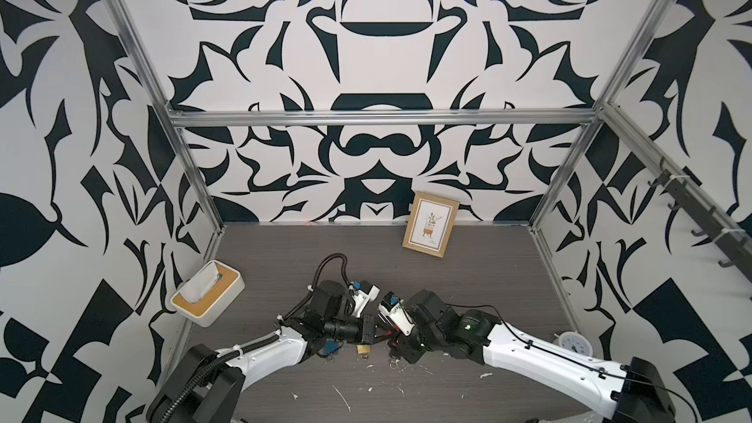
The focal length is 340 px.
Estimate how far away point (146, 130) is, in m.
0.889
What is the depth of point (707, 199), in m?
0.655
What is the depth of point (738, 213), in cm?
61.1
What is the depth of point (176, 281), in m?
1.021
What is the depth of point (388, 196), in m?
1.173
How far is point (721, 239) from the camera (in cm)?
60.9
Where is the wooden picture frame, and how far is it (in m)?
(431, 223), 1.116 m
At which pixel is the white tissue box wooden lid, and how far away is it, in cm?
(199, 300), 97.3 cm
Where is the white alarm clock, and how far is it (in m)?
(575, 340), 0.924 m
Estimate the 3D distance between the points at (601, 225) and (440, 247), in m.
0.458
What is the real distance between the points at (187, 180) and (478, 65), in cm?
93.1
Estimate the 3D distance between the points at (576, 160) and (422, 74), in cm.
56.4
